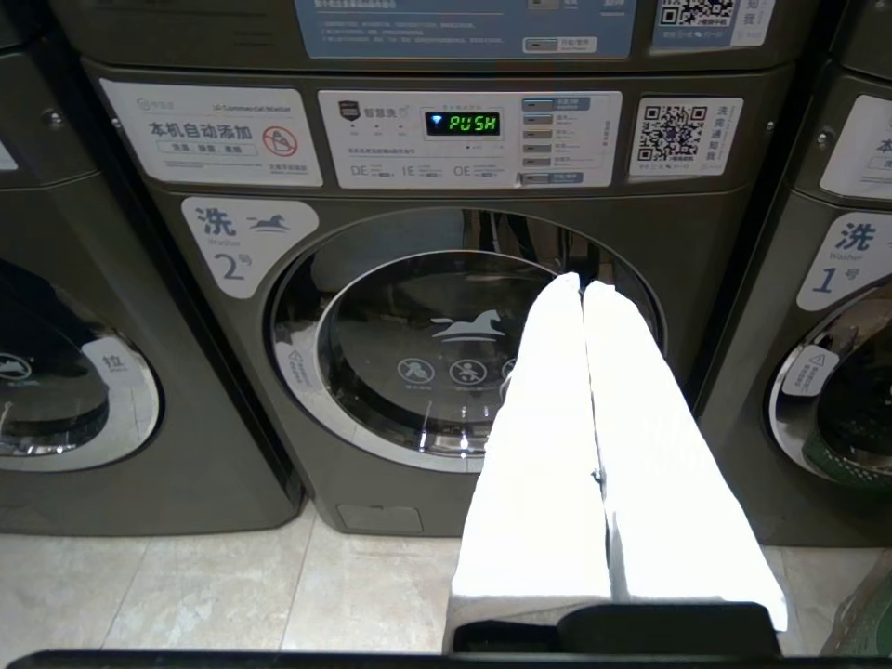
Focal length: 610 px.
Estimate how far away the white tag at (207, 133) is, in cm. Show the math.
Real span ≈ 18.1 cm
Opposite edges: (124, 129), (311, 139)
Span in the image = √((311 - 124)² + (139 - 129)²) = 187 px
Depth = focal length · real span / span in the image = 610 · 18.1 / 187 = 59.0 cm
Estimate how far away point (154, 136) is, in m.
0.584
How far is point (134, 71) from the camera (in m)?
0.534
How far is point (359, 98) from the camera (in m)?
0.549
